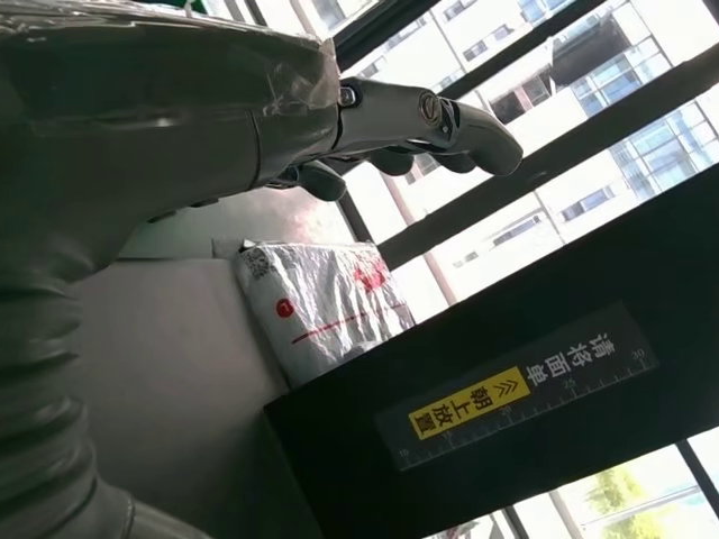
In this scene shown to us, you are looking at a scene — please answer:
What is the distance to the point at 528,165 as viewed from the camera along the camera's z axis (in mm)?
2631

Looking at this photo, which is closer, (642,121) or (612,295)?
(612,295)

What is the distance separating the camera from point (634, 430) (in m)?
0.316

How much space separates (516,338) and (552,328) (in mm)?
27

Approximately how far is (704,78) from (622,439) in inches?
105.12

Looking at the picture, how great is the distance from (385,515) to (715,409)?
255mm

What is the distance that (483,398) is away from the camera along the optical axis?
1.176 ft

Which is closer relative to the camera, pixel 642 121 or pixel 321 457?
pixel 321 457

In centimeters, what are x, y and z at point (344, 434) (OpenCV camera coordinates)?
(-1.2, 13.7, 40.7)

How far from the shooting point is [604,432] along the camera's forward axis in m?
0.324

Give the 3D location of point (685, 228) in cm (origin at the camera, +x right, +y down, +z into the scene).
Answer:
(21.5, -2.7, 30.4)

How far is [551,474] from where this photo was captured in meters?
0.339

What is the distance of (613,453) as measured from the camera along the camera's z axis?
12.66 inches

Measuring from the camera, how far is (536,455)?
13.51 inches

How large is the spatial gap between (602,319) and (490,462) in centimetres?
13.4

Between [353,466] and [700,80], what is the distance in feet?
8.968

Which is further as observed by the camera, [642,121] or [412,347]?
[642,121]

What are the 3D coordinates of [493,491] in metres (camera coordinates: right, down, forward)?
(0.101, 0.166, 0.356)

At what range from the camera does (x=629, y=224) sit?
0.318m

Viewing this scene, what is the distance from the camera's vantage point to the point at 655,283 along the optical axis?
311 mm

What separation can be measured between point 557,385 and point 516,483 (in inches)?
3.16
